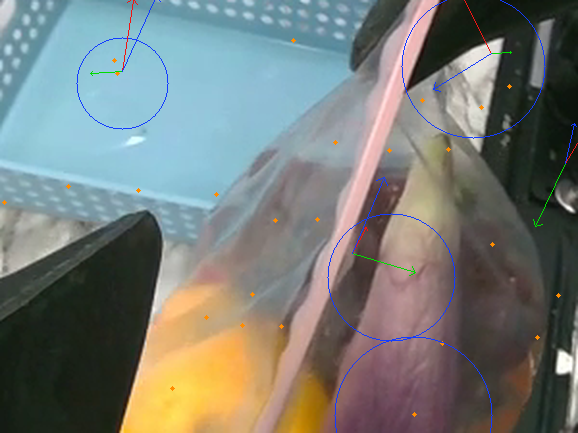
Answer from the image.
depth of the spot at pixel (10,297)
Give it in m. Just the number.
0.109
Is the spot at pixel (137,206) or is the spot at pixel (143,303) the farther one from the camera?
spot at pixel (137,206)
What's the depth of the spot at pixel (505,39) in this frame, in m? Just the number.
0.632
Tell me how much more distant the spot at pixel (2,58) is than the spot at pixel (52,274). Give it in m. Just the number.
0.449
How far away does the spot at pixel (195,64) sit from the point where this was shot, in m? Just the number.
0.612
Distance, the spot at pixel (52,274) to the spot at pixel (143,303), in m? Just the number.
0.031
